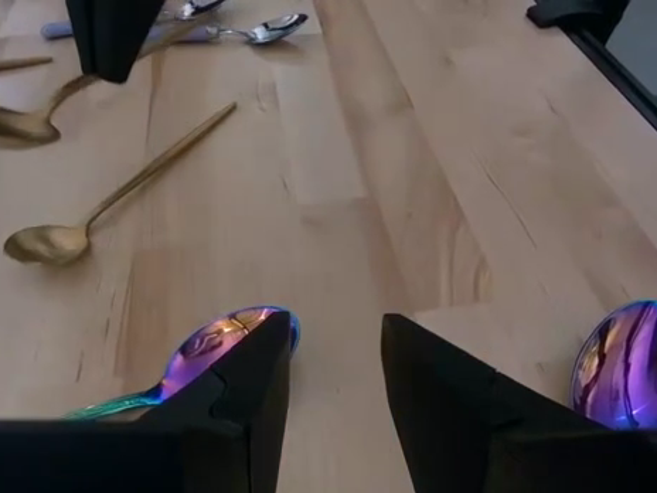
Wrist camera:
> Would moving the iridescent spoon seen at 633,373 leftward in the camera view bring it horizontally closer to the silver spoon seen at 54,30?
yes
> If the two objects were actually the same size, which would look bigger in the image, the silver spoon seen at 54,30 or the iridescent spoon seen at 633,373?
the iridescent spoon
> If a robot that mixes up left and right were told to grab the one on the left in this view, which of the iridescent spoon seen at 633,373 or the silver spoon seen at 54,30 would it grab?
the iridescent spoon
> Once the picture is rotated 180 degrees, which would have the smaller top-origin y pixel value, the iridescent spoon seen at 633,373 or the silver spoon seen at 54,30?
the iridescent spoon
